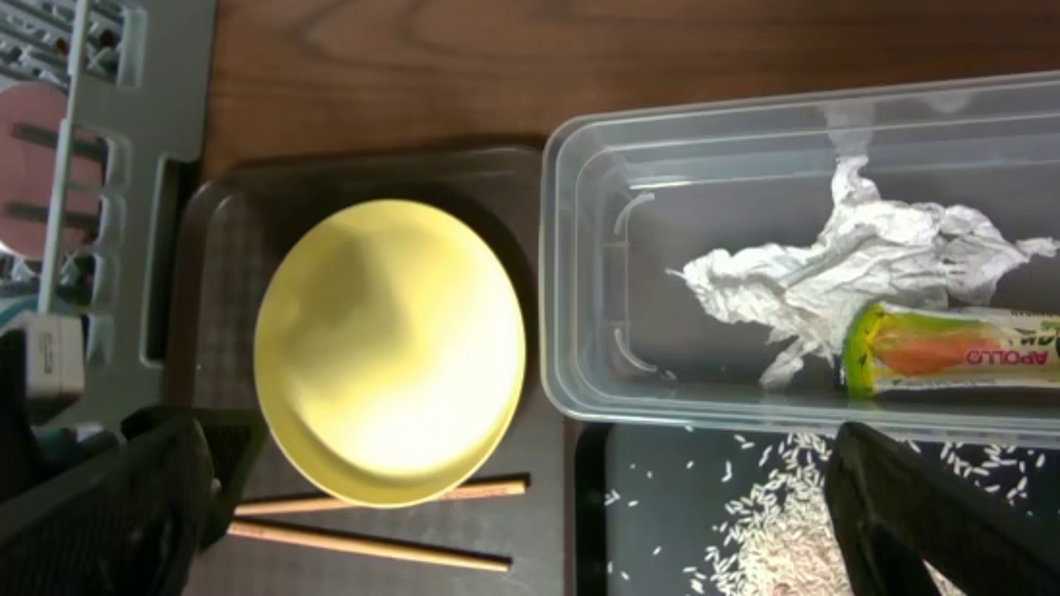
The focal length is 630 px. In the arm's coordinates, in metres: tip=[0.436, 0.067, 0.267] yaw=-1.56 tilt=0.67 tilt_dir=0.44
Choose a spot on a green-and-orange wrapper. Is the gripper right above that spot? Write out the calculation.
Green-and-orange wrapper: at (916, 348)
Where the gripper would land: (644, 400)
Offset right in the image ≈ 0.117 m
Offset up in the image ≈ 0.023 m
Image right, in the arm's axes = (cos(yaw), sin(yaw)) = (cos(-1.56), sin(-1.56)) = (0.011, -1.000)
Image up, in the arm's axes = (-sin(yaw), cos(yaw)) = (1.000, 0.011)
Move = offset right * image right + offset up * image up = 0.117 * (0.011, -1.000) + 0.023 * (1.000, 0.011) = (0.024, -0.117) m
New position = tip + move = (0.436, 0.067) + (0.024, -0.117) = (0.460, -0.050) m
Distance to move = sqrt(0.024^2 + (-0.117)^2) = 0.119 m
Lined up (within 0.02 m)? 0.119 >= 0.02, so no
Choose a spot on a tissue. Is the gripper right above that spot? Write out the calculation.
Tissue: at (912, 255)
Where the gripper would land: (644, 400)
Offset right in the image ≈ 0.121 m
Offset up in the image ≈ 0.066 m
Image right, in the arm's axes = (cos(yaw), sin(yaw)) = (cos(-1.56), sin(-1.56)) = (0.011, -1.000)
Image up, in the arm's axes = (-sin(yaw), cos(yaw)) = (1.000, 0.011)
Move = offset right * image right + offset up * image up = 0.121 * (0.011, -1.000) + 0.066 * (1.000, 0.011) = (0.067, -0.120) m
New position = tip + move = (0.436, 0.067) + (0.067, -0.120) = (0.503, -0.053) m
Distance to move = sqrt(0.067^2 + (-0.120)^2) = 0.137 m
Lined up (within 0.02 m)? 0.137 >= 0.02, so no
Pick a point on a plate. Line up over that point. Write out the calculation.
Plate: at (389, 336)
Where the gripper would land: (644, 400)
Offset right in the image ≈ -0.171 m
Offset up in the image ≈ 0.030 m
Image right, in the arm's axes = (cos(yaw), sin(yaw)) = (cos(-1.56), sin(-1.56)) = (0.011, -1.000)
Image up, in the arm's axes = (-sin(yaw), cos(yaw)) = (1.000, 0.011)
Move = offset right * image right + offset up * image up = -0.171 * (0.011, -1.000) + 0.030 * (1.000, 0.011) = (0.028, 0.171) m
New position = tip + move = (0.436, 0.067) + (0.028, 0.171) = (0.464, 0.238) m
Distance to move = sqrt(0.028^2 + 0.171^2) = 0.173 m
Lined up to begin with (within 0.02 m)? 0.173 >= 0.02, so no
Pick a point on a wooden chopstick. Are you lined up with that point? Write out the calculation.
Wooden chopstick: at (304, 537)
Where the gripper would land: (644, 400)
Offset right in the image ≈ -0.228 m
Offset up in the image ≈ -0.099 m
Image right, in the arm's axes = (cos(yaw), sin(yaw)) = (cos(-1.56), sin(-1.56)) = (0.011, -1.000)
Image up, in the arm's axes = (-sin(yaw), cos(yaw)) = (1.000, 0.011)
Move = offset right * image right + offset up * image up = -0.228 * (0.011, -1.000) + (-0.099) * (1.000, 0.011) = (-0.102, 0.227) m
New position = tip + move = (0.436, 0.067) + (-0.102, 0.227) = (0.334, 0.294) m
Distance to move = sqrt((-0.102)^2 + 0.227^2) = 0.249 m
Lined up (within 0.02 m)? 0.249 >= 0.02, so no
